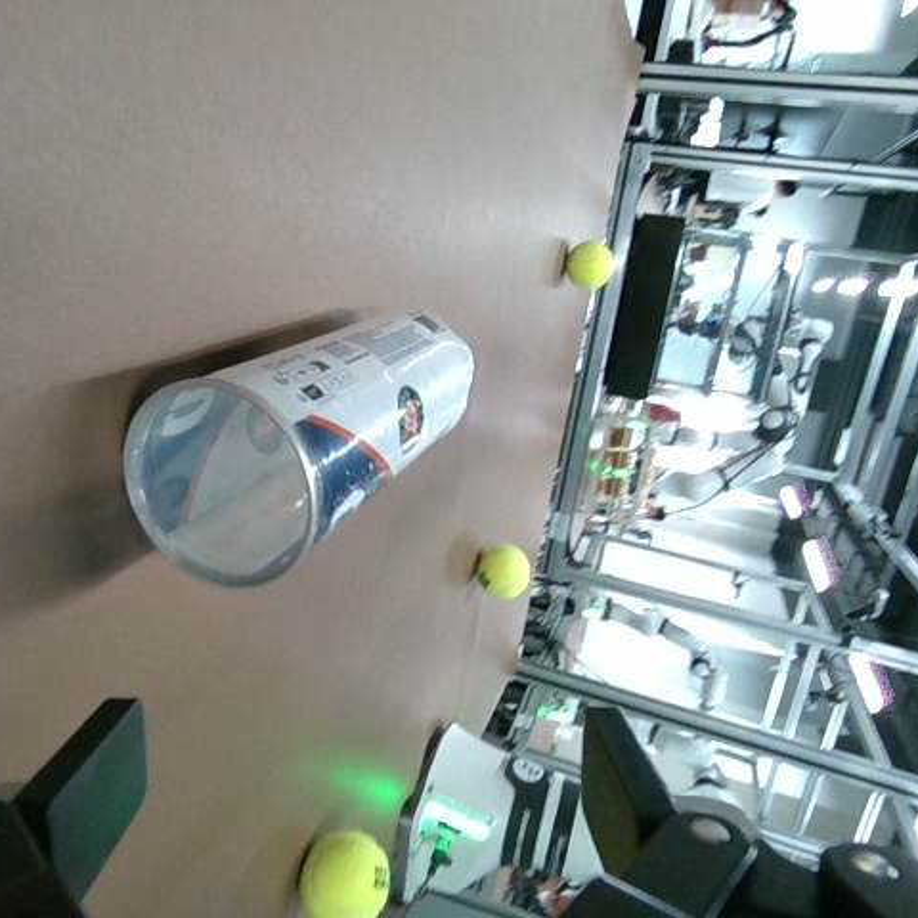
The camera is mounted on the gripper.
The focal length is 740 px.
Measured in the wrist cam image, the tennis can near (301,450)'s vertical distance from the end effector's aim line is 6.0 centimetres up.
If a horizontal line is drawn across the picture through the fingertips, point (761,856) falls below it.
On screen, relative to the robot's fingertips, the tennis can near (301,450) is higher.
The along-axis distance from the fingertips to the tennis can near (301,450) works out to 9.0 centimetres.
